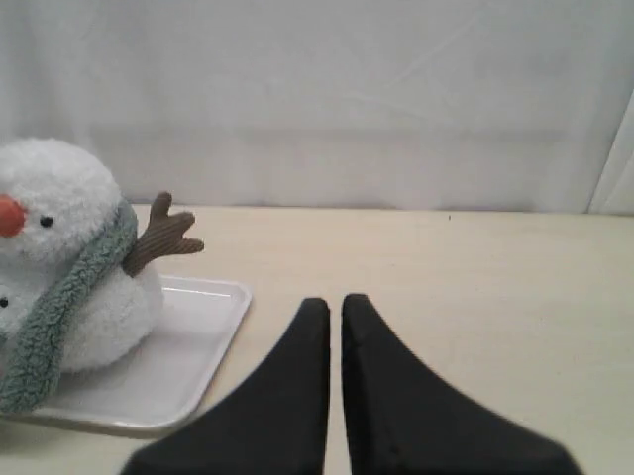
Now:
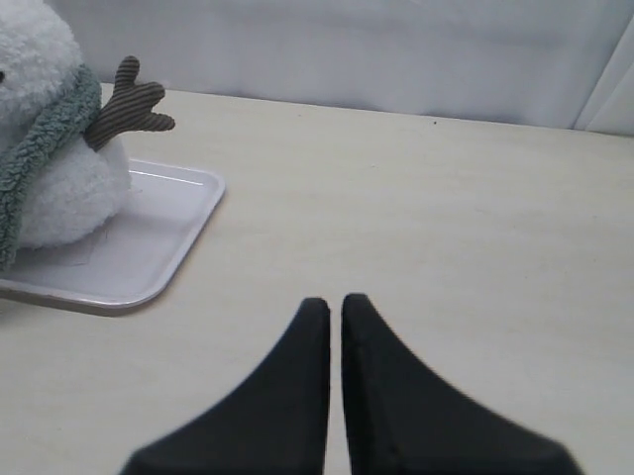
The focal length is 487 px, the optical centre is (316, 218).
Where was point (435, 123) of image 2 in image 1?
[449, 217]
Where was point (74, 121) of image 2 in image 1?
[114, 253]
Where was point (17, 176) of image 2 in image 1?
[62, 309]
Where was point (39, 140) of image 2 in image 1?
[82, 274]
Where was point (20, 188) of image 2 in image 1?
[64, 320]
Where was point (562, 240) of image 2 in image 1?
[589, 330]
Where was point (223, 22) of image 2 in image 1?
[244, 143]
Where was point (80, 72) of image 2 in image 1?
[119, 209]
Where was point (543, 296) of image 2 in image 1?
[576, 391]
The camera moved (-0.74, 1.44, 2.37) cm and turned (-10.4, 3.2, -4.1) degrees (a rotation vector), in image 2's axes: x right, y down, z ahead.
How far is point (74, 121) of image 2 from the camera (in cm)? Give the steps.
In image 1: (114, 253)
Lens distortion: small
Corrected for the turn = (114, 253) rotated by (10.4, -3.2, 4.1) degrees = (81, 148)
Disparity in y = 148 − 121 = 27 px
Pixels from centre = 148 − 218 = -70 px
Depth = (focal length × move down − pixels from centre × move ahead) ÷ disparity = (487 × 1.44 − (-70) × 2.37) ÷ 27 = (701.28 − (-165.9)) ÷ 27 = 867.18 ÷ 27 = 32.1 cm
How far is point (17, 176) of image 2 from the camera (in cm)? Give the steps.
In image 1: (62, 309)
Lens distortion: small
Corrected for the turn = (62, 309) rotated by (10.4, -3.2, 4.1) degrees = (27, 201)
Disparity in y = 201 − 176 = 25 px
Pixels from centre = 201 − 218 = -17 px
Depth = (focal length × move down − pixels from centre × move ahead) ÷ disparity = (487 × 1.44 − (-17) × 2.37) ÷ 25 = (701.28 − (-40.29)) ÷ 25 = 741.57 ÷ 25 = 29.7 cm
